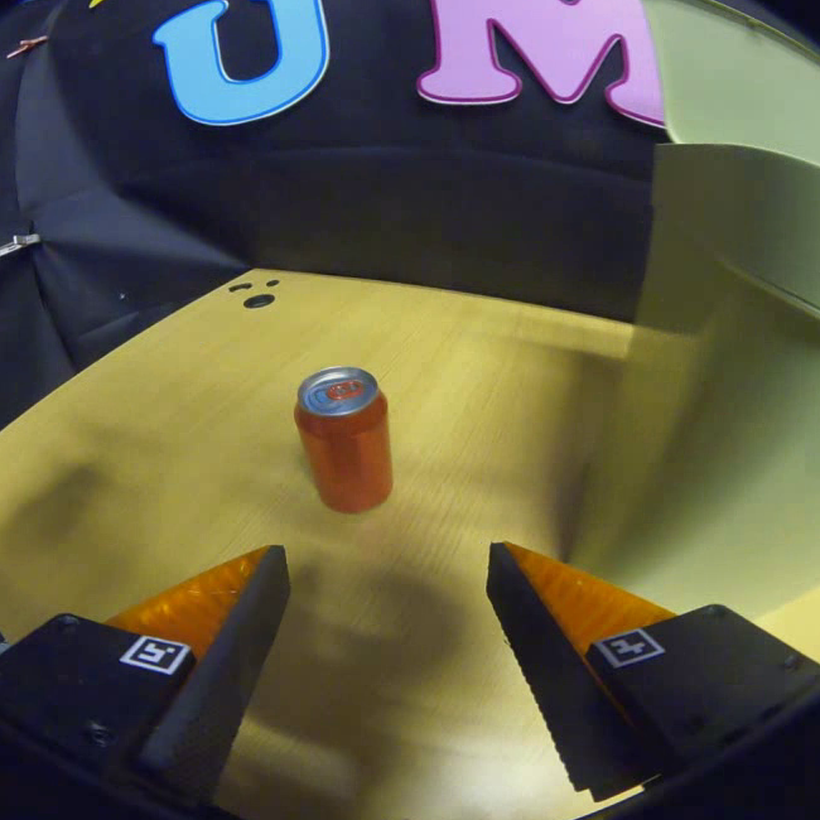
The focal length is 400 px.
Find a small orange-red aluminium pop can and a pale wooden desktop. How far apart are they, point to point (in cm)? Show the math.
Small orange-red aluminium pop can: pixel (345, 439), depth ~ 26.3 cm
Pale wooden desktop: pixel (168, 423), depth ~ 42.8 cm
Gap in the image plane ~ 22.7 cm
Depth gap = 42.8 - 26.3 = 16.5 cm
Total distance = sqrt(gap in the image plane**2 + depth gap**2) = sqrt(22.7**2 + 16.5**2) = 28.1 cm
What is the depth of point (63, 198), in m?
0.59
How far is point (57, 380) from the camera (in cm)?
77.9
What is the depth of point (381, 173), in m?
0.48
